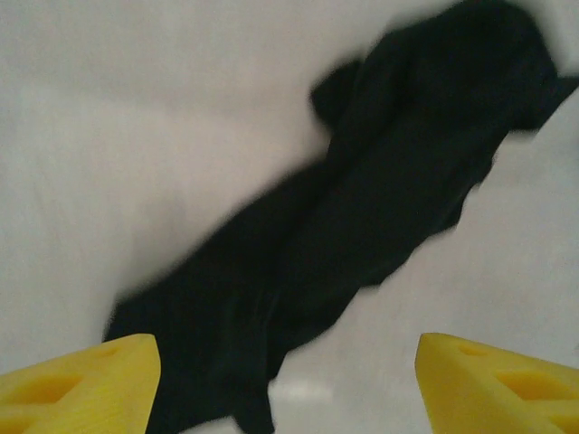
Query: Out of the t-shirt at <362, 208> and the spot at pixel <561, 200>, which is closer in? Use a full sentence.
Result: Of the t-shirt at <362, 208> and the spot at pixel <561, 200>, nearest the camera position is the t-shirt at <362, 208>.
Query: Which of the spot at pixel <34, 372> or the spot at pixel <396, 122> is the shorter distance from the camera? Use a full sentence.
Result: Of the spot at pixel <34, 372> and the spot at pixel <396, 122>, nearest the camera position is the spot at pixel <34, 372>.
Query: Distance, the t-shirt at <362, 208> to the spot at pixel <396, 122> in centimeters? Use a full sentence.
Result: The t-shirt at <362, 208> and the spot at pixel <396, 122> are 8 centimeters apart.
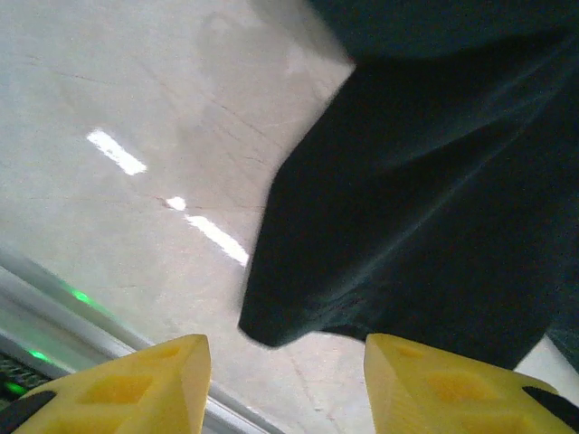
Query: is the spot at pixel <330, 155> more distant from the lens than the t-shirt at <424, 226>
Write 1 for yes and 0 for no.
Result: 0
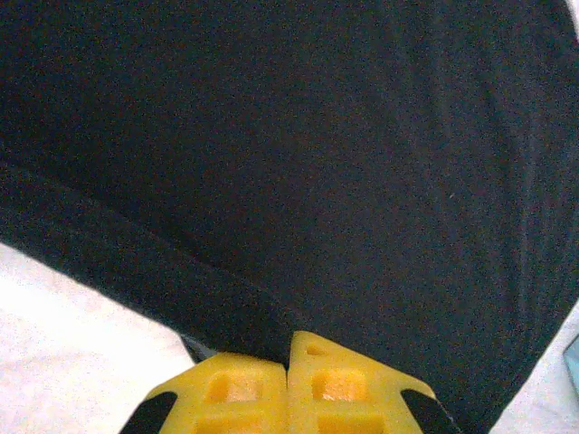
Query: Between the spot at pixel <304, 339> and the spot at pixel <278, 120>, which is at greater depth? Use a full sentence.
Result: Depth comparison of the spot at pixel <304, 339> and the spot at pixel <278, 120>: the farther is the spot at pixel <278, 120>.
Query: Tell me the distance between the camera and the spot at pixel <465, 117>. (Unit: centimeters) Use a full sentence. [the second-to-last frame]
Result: The spot at pixel <465, 117> is at a depth of 13 centimeters.
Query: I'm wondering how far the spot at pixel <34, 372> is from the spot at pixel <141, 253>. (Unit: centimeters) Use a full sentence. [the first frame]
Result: As the crow flies, the spot at pixel <141, 253> to the spot at pixel <34, 372> is 22 centimeters.
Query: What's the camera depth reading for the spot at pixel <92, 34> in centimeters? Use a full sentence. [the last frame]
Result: The depth of the spot at pixel <92, 34> is 20 centimeters.
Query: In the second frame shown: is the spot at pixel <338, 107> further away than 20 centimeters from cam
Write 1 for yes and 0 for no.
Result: 0
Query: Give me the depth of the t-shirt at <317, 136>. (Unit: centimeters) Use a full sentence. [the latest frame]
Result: The range from the camera to the t-shirt at <317, 136> is 27 centimeters.
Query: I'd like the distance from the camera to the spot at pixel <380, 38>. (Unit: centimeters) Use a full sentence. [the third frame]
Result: Relative to the camera, the spot at pixel <380, 38> sits at a depth of 27 centimeters.
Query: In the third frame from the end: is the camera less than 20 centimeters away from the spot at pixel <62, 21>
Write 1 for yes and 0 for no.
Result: 0
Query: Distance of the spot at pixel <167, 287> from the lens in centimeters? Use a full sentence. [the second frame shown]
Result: Relative to the camera, the spot at pixel <167, 287> sits at a depth of 15 centimeters.
